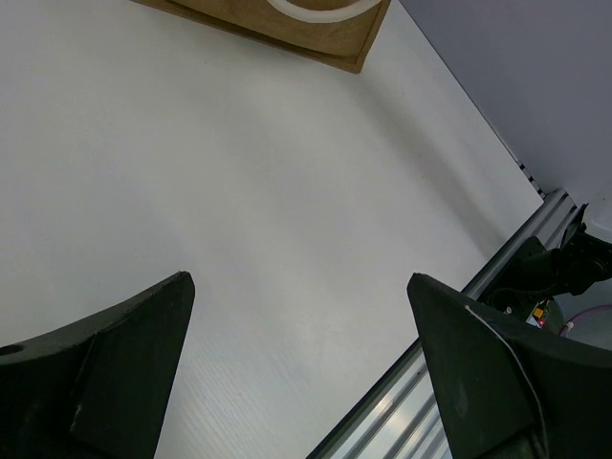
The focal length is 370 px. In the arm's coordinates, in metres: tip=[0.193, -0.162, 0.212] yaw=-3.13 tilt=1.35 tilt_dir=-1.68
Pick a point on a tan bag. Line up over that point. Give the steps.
Tan bag: at (340, 45)
Going straight down, the gripper lands at: (194, 349)
Error right in the image ≈ 0.130 m
Error up in the image ≈ 0.399 m
Image right, in the arm's axes = (cos(yaw), sin(yaw)) = (cos(-3.13), sin(-3.13)) = (-1.000, -0.012)
Image up, in the arm's axes = (-sin(yaw), cos(yaw)) = (0.012, -1.000)
Move = error right * image right + error up * image up = 0.130 * (-1.000, -0.012) + 0.399 * (0.012, -1.000) = (-0.125, -0.401) m
New position = tip + move = (0.193, -0.162) + (-0.125, -0.401) = (0.068, -0.563) m
Distance to move = sqrt((-0.125)^2 + (-0.401)^2) = 0.420 m
Lined up already (within 0.02 m)? 0.420 >= 0.02, so no
